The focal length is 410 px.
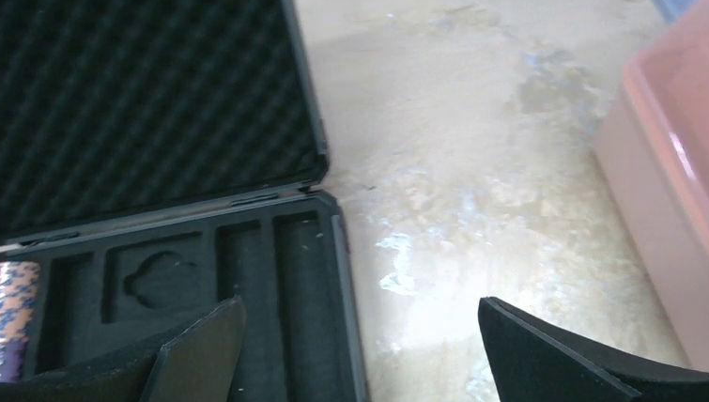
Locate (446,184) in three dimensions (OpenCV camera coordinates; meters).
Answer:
(0.092, -0.016, 0.402)

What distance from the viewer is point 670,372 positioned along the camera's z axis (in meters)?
0.072

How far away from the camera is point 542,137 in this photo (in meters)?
0.406

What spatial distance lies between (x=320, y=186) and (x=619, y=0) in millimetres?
401

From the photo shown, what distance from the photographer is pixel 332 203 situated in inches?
14.00

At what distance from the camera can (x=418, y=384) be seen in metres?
0.341

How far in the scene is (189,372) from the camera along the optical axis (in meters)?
0.099

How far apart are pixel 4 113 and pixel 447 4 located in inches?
18.05

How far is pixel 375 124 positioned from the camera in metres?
0.438

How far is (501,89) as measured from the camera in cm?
43.2

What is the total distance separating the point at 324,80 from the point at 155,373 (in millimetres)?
421

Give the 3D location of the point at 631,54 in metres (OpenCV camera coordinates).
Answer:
(0.299, -0.158, 0.426)

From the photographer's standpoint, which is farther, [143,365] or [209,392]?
[209,392]

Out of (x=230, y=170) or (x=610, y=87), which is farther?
(x=610, y=87)

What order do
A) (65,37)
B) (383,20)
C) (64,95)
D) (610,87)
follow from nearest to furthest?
(65,37) < (64,95) < (610,87) < (383,20)

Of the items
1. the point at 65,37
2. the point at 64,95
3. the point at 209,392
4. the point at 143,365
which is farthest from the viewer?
the point at 64,95

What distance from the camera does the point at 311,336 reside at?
0.338 m

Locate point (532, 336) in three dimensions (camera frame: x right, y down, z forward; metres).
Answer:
(0.045, 0.034, 0.100)

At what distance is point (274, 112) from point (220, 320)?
10.17 inches

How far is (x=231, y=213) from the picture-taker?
1.200 ft

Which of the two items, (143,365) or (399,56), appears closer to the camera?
(143,365)

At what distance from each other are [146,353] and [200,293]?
28.1cm

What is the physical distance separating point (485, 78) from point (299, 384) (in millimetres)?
356
